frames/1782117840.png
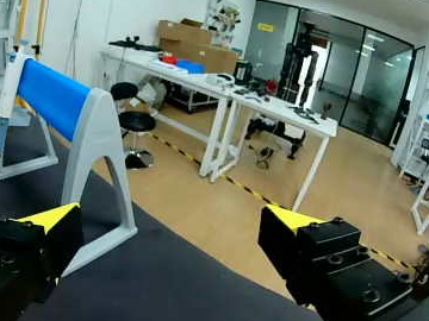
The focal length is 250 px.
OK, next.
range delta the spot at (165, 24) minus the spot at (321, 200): 73 cm
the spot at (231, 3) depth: 429 cm
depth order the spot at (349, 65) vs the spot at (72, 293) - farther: the spot at (349, 65)
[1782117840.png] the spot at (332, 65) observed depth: 480 cm
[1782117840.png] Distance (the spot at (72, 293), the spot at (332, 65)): 575 cm
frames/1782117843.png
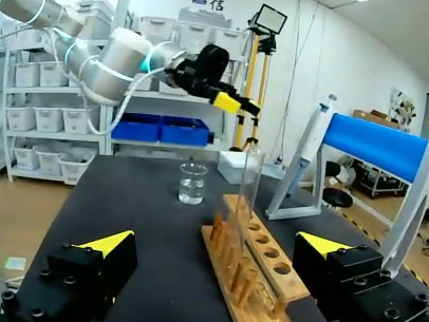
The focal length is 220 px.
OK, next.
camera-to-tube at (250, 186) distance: 25 cm
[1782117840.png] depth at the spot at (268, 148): 290 cm
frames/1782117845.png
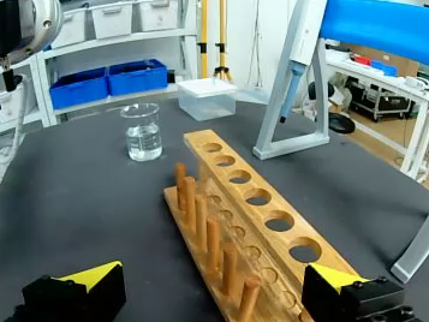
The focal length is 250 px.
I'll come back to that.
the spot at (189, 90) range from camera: 56 cm
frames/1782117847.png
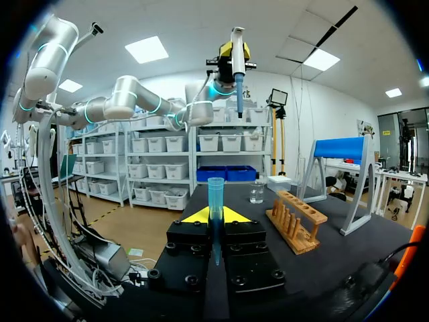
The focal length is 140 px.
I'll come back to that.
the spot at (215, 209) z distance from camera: 12 cm
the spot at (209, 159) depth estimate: 256 cm
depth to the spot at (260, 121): 200 cm
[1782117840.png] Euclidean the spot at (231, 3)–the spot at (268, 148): 327 cm
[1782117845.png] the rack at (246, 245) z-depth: 24 cm
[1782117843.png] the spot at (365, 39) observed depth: 264 cm
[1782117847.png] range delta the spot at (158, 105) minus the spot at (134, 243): -46 cm
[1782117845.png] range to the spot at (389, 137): 238 cm
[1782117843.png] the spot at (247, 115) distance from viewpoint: 252 cm
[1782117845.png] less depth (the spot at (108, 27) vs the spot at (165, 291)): the spot at (165, 291)
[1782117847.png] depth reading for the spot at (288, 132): 251 cm
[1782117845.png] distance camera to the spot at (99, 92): 156 cm
